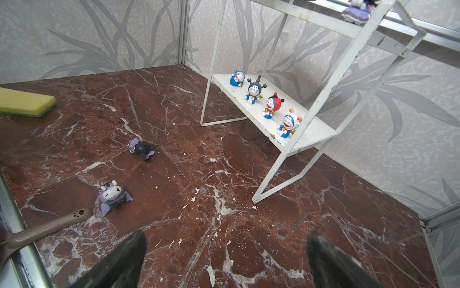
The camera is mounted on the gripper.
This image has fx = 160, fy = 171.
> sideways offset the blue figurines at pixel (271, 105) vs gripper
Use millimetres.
97 millimetres to the right
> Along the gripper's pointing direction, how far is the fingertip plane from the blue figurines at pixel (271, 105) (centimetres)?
approx. 25.9 centimetres
